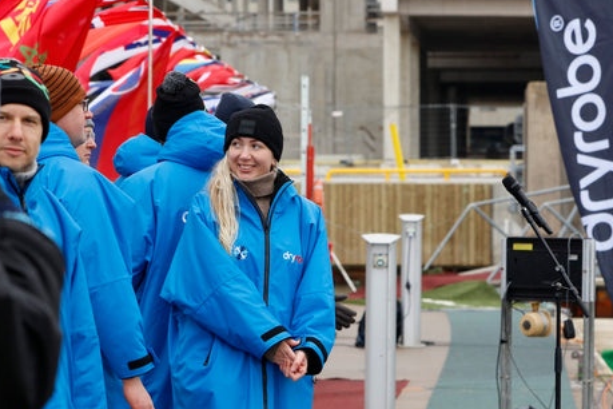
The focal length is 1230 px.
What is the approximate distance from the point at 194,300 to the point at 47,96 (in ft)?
4.33

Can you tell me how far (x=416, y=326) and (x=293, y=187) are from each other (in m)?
9.76

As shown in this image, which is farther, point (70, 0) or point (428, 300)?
point (428, 300)

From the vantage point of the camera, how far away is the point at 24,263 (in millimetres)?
1825

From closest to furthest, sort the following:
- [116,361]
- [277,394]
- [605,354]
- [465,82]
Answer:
1. [116,361]
2. [277,394]
3. [605,354]
4. [465,82]

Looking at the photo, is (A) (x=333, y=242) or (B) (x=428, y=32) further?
(B) (x=428, y=32)

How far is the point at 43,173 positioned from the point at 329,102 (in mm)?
48052

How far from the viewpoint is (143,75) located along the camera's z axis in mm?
10007

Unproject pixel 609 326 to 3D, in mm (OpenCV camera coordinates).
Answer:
(4207, 1695, 17285)

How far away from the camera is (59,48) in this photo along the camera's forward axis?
836 centimetres

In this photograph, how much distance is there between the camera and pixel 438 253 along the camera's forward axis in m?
24.0

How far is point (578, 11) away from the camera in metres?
9.39

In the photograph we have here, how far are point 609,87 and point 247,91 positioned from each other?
8.80 metres

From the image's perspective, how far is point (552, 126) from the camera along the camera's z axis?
22.7 m

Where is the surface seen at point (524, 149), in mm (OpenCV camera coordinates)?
(4174, -1067, 23733)

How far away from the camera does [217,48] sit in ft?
162

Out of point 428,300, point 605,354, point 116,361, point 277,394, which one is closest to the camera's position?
point 116,361

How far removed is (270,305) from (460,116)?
1857 inches

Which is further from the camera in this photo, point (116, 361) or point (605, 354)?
point (605, 354)

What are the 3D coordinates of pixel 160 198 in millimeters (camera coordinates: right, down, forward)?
(-647, -27, 5422)

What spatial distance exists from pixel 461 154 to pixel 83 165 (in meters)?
45.5

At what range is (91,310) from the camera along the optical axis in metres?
3.47

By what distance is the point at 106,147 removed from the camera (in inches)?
387
